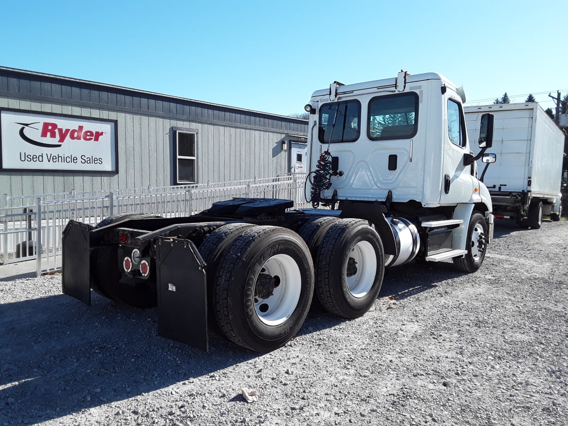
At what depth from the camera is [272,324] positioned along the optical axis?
386cm

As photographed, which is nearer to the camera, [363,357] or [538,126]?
[363,357]

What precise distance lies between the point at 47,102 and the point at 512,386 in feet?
35.9

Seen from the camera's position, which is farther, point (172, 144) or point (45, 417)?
point (172, 144)

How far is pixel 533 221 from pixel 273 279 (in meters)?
13.7

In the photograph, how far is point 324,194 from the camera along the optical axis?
22.6 ft

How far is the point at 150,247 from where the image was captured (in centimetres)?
395

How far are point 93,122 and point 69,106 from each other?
2.19 feet

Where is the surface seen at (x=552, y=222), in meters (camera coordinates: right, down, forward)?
(11.11, 0.38, 18.16)

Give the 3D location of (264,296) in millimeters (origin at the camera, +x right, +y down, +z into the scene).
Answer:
(-178, 756, 3969)

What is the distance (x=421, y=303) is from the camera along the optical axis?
18.3 ft

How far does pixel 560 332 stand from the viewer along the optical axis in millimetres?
4539

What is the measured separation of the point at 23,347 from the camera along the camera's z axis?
157 inches

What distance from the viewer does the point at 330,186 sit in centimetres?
681

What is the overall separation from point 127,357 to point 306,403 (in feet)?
5.48

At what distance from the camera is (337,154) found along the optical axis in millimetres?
6742

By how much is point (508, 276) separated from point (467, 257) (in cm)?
75

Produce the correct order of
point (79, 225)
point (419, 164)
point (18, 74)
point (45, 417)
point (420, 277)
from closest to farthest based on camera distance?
1. point (45, 417)
2. point (79, 225)
3. point (419, 164)
4. point (420, 277)
5. point (18, 74)

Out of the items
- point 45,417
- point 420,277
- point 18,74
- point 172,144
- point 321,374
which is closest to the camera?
point 45,417

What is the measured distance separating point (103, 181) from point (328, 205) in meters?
7.20

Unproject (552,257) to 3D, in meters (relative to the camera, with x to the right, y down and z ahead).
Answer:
(5.59, 0.92, 9.14)

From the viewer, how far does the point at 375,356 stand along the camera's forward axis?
3836mm

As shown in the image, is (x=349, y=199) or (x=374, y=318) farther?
(x=349, y=199)
